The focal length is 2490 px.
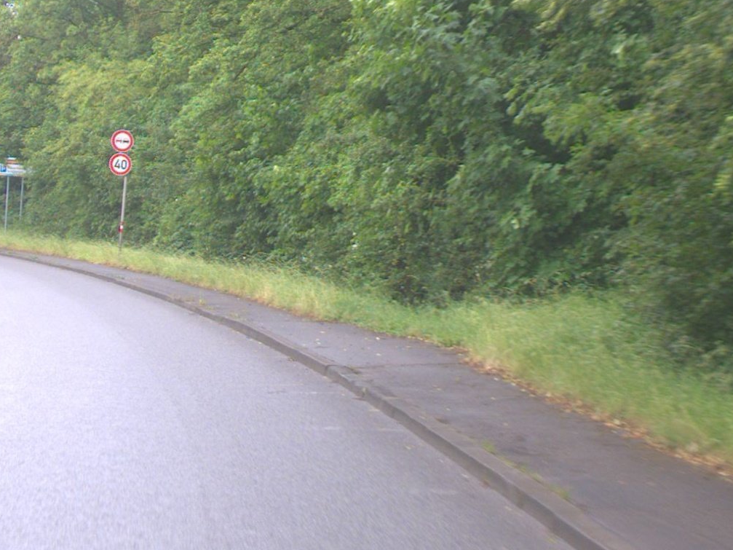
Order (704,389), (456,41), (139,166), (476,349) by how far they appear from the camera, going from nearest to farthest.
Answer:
(704,389)
(476,349)
(456,41)
(139,166)

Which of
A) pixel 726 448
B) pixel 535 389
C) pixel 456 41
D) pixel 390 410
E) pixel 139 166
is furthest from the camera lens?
pixel 139 166

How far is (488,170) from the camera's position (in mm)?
29796

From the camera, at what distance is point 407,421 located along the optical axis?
62.8ft

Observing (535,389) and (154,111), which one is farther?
(154,111)

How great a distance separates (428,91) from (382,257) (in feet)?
36.1

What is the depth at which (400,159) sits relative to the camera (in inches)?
1465

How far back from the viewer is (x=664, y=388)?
17.5 m

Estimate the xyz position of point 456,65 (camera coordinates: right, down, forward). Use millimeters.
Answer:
(1056, -2449, 29490)

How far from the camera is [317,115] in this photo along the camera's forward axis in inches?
2000

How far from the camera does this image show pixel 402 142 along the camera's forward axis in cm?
3667

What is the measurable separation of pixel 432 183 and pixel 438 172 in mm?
5841

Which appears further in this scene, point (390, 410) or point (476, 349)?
point (476, 349)

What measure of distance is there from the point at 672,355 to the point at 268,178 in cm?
3259

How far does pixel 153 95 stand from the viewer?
78357mm

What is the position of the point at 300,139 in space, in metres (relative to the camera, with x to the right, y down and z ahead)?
(-1.37, -2.78, 51.43)

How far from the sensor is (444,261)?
3740 cm

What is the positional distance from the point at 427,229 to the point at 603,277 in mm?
7628

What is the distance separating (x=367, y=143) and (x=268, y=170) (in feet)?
35.6

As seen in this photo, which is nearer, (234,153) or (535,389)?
(535,389)

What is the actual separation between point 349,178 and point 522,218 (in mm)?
16097

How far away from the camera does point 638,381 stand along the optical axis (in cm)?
1850

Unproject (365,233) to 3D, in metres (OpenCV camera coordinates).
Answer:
(-0.01, -0.74, 45.07)
